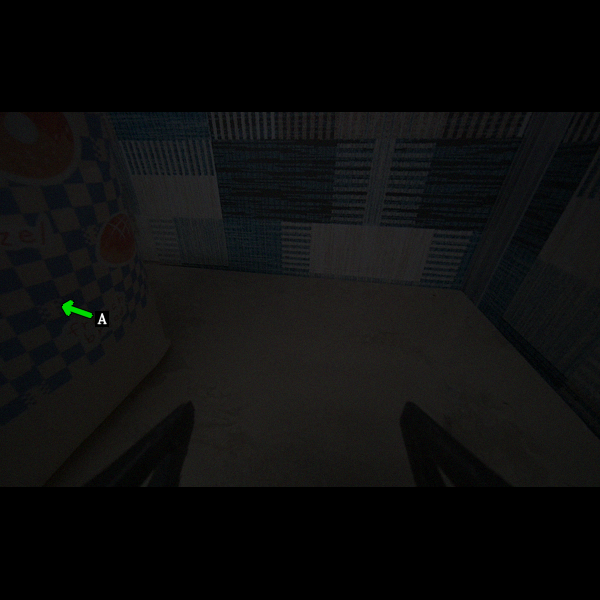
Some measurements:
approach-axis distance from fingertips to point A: 2.4 in
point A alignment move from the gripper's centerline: Left by 5.9 in, then up by 0.8 in
